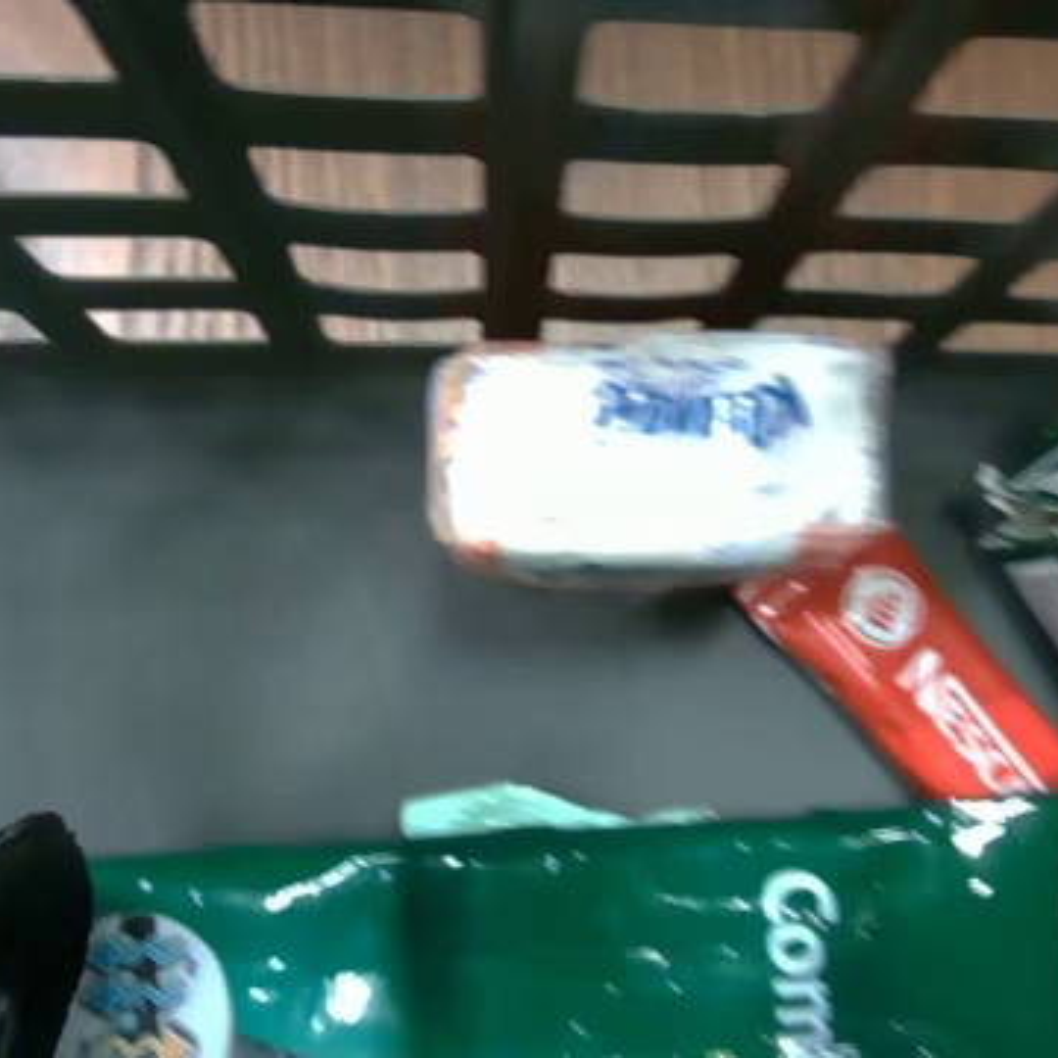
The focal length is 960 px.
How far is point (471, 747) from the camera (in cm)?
17.8
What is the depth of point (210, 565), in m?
0.178
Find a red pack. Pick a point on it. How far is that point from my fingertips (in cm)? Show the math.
Where the fingertips would meet: pixel (571, 868), depth: about 9.5 cm
Red pack: pixel (856, 615), depth: about 18.1 cm
Ahead = object depth - fingertip depth = 18.1 - 9.5 = 8.6 cm
Right of the fingertips: about 5.3 cm
Down from the fingertips: about -1.8 cm
Total distance = sqrt(ahead^2 + right^2 + down^2) = sqrt(8.6^2 + 5.3^2 + (-1.8)^2) = 10.3 cm
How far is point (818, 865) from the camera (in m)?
0.136
